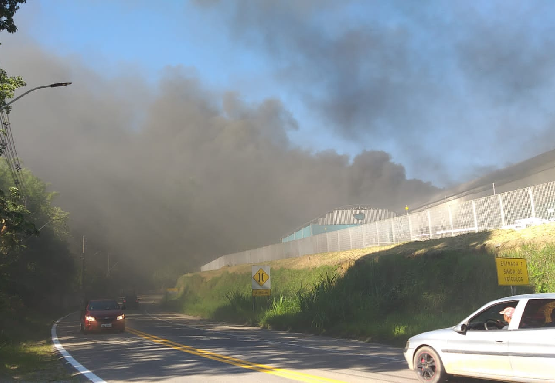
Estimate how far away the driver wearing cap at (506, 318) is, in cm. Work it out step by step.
Edge pixels: (510, 306), (502, 329)
Real size ≈ 36.7 cm
Apparent size = √((510 - 502)² + (329 - 306)²) = 24 px
Focal length ≈ 460 px
Distance from the camera = focal length × real size / apparent size = 460 × 36.7 / 24 = 703.4 cm
